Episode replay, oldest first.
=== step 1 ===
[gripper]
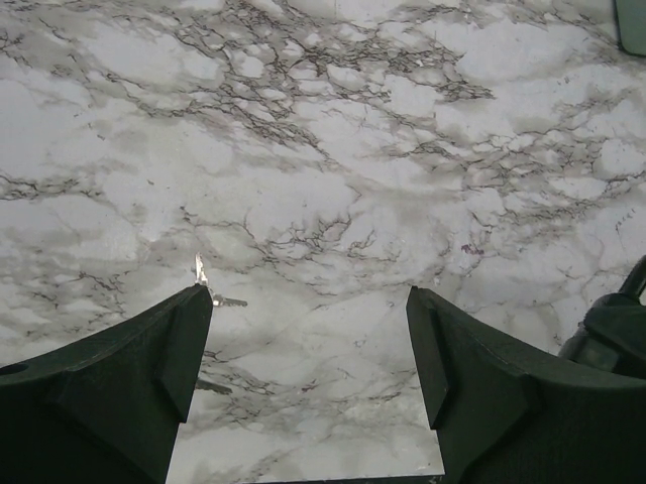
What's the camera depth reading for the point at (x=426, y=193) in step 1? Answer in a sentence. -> The range from the camera to the point at (x=426, y=193) in step 1 is 15.2 inches.
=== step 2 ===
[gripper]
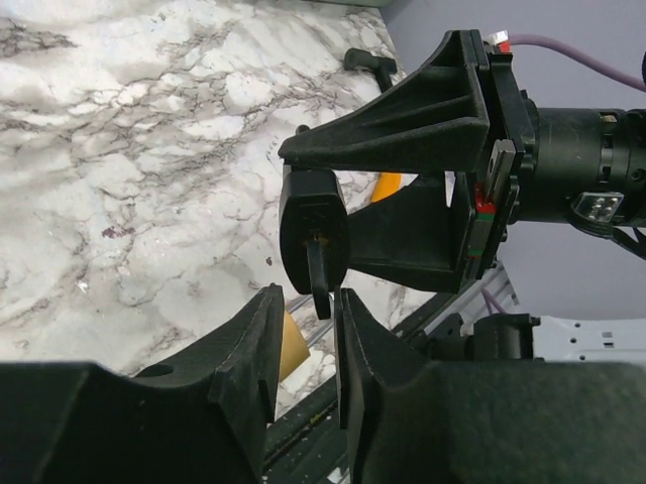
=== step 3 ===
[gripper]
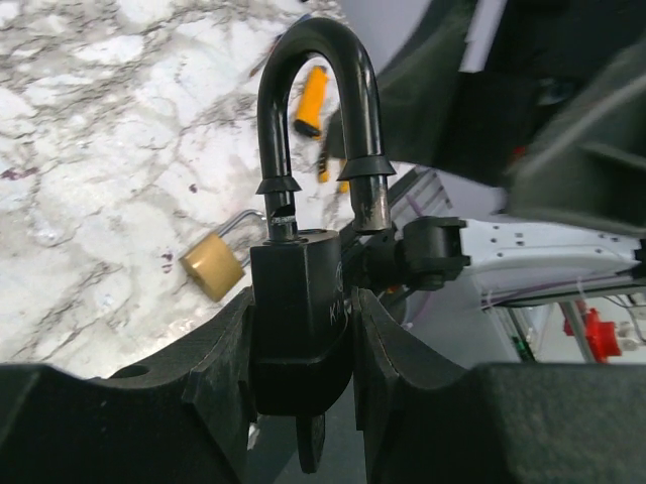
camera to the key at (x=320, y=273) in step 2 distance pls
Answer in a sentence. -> From the lens, the key at (x=320, y=273) in step 2 is about 6.0 inches away.
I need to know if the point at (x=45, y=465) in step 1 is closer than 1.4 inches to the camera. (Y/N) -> N.
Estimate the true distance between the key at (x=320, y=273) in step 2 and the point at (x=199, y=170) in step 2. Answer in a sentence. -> A string stretched from the key at (x=320, y=273) in step 2 to the point at (x=199, y=170) in step 2 would measure 10.9 inches.
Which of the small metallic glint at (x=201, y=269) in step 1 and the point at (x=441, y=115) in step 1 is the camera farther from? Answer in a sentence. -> Between the small metallic glint at (x=201, y=269) in step 1 and the point at (x=441, y=115) in step 1, the more distant from the lens is the point at (x=441, y=115) in step 1.
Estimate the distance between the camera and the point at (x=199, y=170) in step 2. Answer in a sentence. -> In camera coordinates, the point at (x=199, y=170) in step 2 has a depth of 15.1 inches.
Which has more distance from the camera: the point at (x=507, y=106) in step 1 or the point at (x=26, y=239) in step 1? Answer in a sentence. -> In terms of distance to the camera, between the point at (x=26, y=239) in step 1 and the point at (x=507, y=106) in step 1 the larger belongs to the point at (x=507, y=106) in step 1.
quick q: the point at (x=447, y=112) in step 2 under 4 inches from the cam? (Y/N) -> N.
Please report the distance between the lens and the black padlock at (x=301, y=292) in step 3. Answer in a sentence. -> Along the camera's viewing axis, the black padlock at (x=301, y=292) in step 3 is 4.1 inches out.
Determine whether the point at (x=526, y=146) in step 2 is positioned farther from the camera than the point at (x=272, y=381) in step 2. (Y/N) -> Y.
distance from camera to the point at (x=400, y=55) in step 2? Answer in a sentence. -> The point at (x=400, y=55) in step 2 appears at a camera distance of 29.7 inches.
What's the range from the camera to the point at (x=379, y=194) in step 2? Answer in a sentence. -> The estimated depth of the point at (x=379, y=194) in step 2 from the camera is 21.4 inches.
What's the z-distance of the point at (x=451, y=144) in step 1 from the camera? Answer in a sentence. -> The distance from the camera to the point at (x=451, y=144) in step 1 is 15.8 inches.
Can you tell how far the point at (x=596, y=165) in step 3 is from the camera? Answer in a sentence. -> The point at (x=596, y=165) in step 3 sits 4.8 inches from the camera.
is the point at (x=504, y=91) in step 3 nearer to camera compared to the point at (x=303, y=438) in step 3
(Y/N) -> N.
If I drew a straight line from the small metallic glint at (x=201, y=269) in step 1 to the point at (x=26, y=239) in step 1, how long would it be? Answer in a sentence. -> A straight line from the small metallic glint at (x=201, y=269) in step 1 to the point at (x=26, y=239) in step 1 would be 5.2 inches long.
